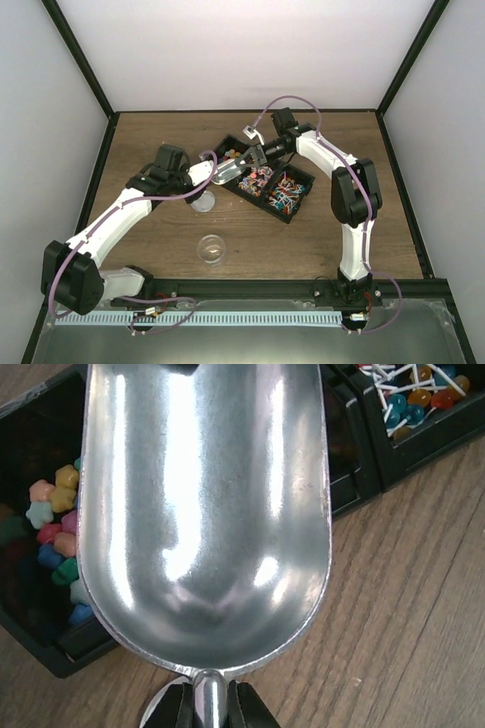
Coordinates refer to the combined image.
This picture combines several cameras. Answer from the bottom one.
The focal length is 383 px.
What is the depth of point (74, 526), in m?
0.297
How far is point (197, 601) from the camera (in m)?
0.112
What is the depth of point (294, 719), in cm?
23.9
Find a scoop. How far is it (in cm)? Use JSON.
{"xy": [203, 497], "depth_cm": 11.8}
